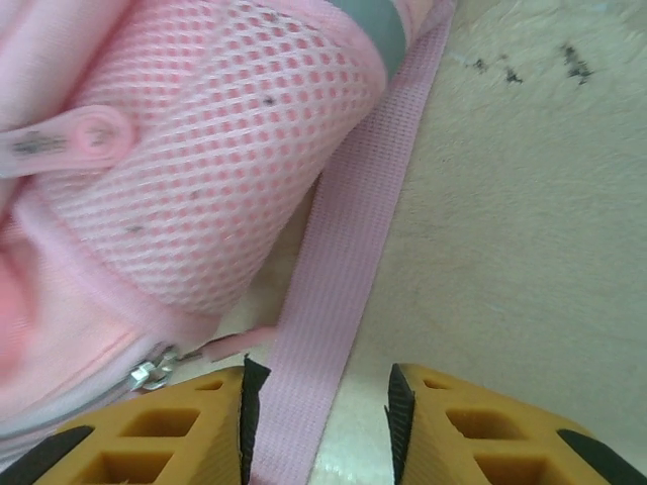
1. Which is farther away in this picture, point (190, 203) or the strap located at (345, 303)? Answer in a sentence.
The strap located at (345, 303) is the farther one.
2. For this image, determine the depth of point (596, 155). Tell me briefly.
Roughly 10.8 centimeters.
3. For the log: distance between point (425, 161) and point (620, 91)? Answer in a sentence.
It's about 5.4 centimeters.
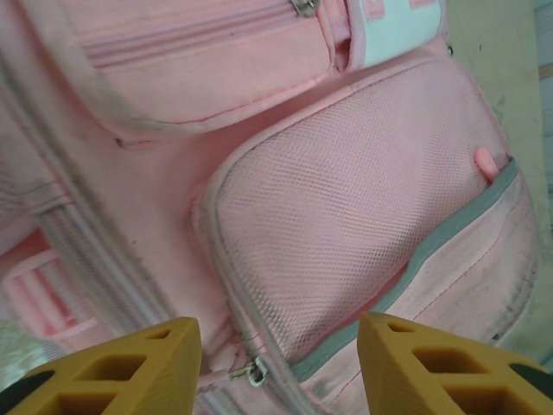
4. Which is farther away in this picture, point (155, 391) or the fine-meshed pocket located at (346, 234)? Answer in a sentence.
The fine-meshed pocket located at (346, 234) is the farther one.
5. For this image, determine the depth of point (223, 217). Tell me briefly.
Roughly 12.6 centimeters.
6. For the log: distance between point (223, 217) and the fine-meshed pocket located at (346, 234)? Answer in a sentence.
It's about 6.3 centimeters.
